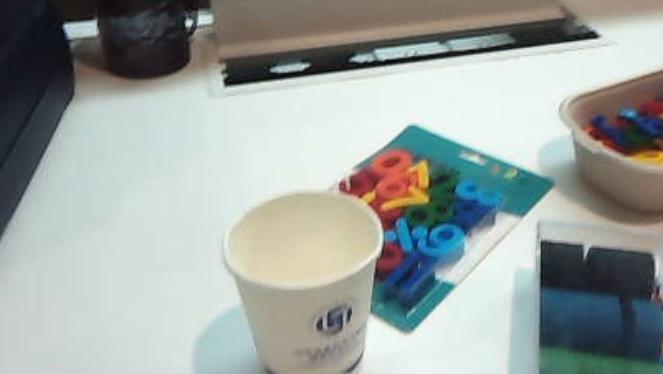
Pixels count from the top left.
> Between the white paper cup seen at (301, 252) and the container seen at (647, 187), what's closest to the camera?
It's the white paper cup.
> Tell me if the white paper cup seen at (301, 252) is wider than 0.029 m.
Yep.
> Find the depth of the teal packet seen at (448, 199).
I'd say 50.2 cm.
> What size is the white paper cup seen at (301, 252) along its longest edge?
Estimated 9.3 cm.
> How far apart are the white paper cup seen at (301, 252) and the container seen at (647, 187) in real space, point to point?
Approximately 23.1 cm.
